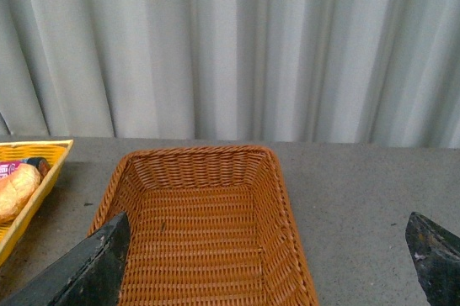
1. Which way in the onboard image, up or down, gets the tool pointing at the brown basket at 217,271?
down
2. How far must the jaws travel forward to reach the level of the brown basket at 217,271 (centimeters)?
20.0
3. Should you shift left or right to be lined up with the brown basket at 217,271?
left
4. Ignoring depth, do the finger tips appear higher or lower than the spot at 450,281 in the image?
higher
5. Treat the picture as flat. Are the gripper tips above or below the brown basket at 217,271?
above
